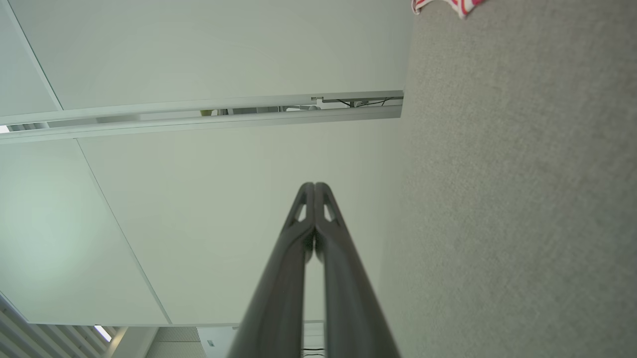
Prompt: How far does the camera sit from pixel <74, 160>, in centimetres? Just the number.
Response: 70.2

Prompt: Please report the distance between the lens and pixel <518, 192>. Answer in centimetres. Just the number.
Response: 14.3

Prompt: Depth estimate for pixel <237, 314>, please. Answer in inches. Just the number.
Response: 44.4

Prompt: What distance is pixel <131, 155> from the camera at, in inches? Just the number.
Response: 29.0

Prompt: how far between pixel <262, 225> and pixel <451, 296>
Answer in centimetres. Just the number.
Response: 75.2

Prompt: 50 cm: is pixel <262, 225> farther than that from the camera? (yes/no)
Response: Yes.

